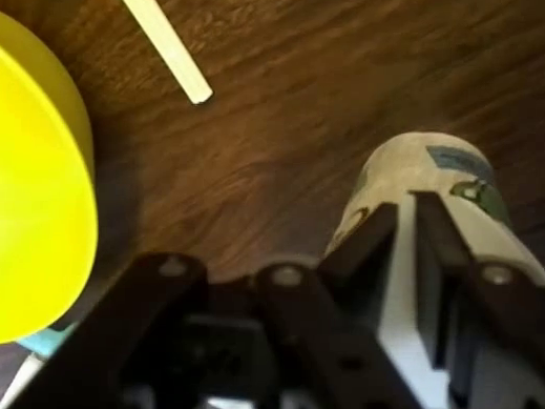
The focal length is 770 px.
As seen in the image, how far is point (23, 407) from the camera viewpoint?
3.77 inches

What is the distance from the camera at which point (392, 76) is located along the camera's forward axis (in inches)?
12.49

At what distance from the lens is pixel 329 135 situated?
338 mm

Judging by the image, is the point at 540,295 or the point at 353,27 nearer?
the point at 540,295

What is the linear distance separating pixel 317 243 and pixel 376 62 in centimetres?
9.8

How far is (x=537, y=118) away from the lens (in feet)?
1.034

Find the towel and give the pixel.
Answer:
(427,379)

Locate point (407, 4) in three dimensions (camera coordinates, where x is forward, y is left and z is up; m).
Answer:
(0.299, -0.053, 0.078)

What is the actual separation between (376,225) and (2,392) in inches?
15.54

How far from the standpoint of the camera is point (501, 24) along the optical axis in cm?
29.7

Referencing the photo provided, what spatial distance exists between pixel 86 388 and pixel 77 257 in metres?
0.245

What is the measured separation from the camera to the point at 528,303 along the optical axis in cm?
12.1

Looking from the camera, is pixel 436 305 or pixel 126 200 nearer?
pixel 436 305

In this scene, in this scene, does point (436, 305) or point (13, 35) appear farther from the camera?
point (13, 35)

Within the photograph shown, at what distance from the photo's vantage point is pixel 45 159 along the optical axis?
375 millimetres

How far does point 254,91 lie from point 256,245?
83mm

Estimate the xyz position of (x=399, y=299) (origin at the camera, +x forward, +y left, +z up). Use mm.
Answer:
(122, -20, -15)

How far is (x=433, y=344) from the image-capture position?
0.102m
